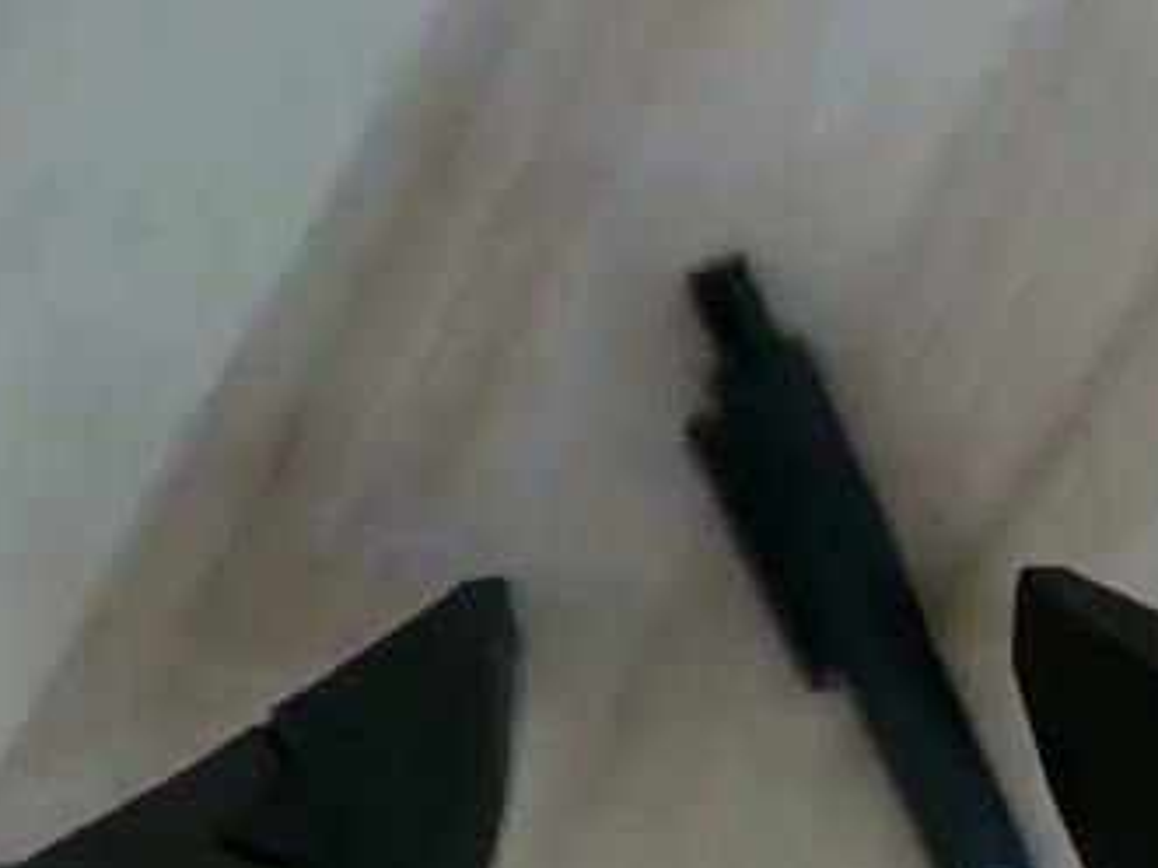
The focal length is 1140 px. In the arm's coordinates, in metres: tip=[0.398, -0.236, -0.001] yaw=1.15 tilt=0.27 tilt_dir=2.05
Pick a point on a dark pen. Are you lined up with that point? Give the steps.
Dark pen: at (827, 558)
Going straight down, the gripper lands at: (752, 603)
Offset right in the image ≈ 0.006 m
Offset up in the image ≈ 0.005 m
Image right, in the arm's axes = (cos(yaw), sin(yaw)) = (cos(1.15), sin(1.15)) = (0.408, 0.913)
Image up, in the arm's axes = (-sin(yaw), cos(yaw)) = (-0.913, 0.408)
Move = offset right · image right + offset up · image up = 0.006 · (0.408, 0.913) + 0.005 · (-0.913, 0.408) = (-0.002, 0.008) m
New position = tip + move = (0.398, -0.236) + (-0.002, 0.008) = (0.396, -0.228) m
Length of the move = √((-0.002)² + 0.008²) = 0.008 m
Lined up (within 0.02 m)? 0.008 < 0.02, so yes
